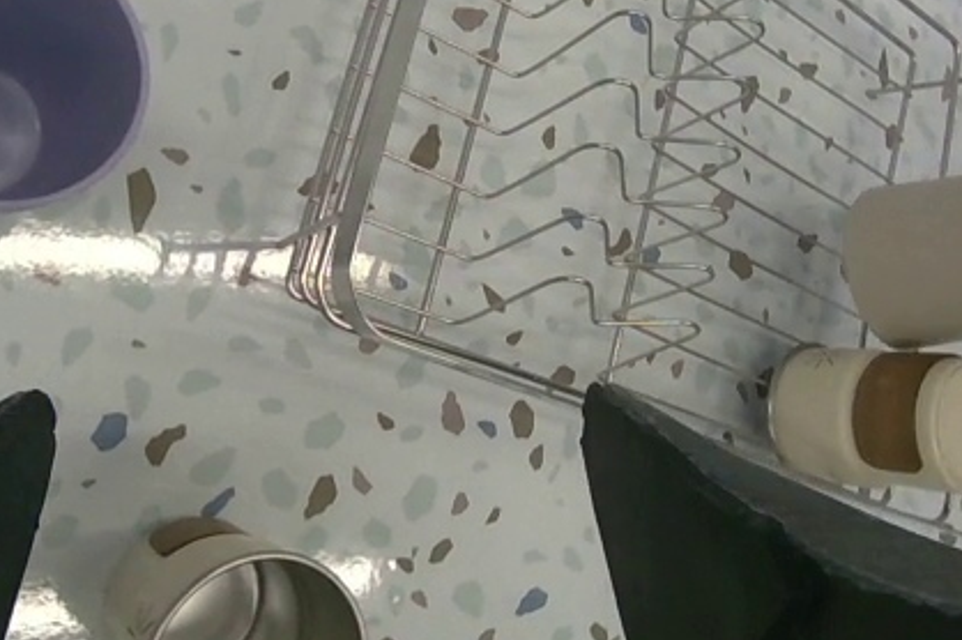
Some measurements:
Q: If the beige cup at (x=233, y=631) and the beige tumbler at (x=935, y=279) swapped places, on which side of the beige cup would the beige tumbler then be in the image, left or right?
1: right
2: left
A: 2
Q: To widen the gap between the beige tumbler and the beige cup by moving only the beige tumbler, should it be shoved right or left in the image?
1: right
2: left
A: 1
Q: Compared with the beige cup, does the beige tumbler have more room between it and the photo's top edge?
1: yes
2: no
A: 2
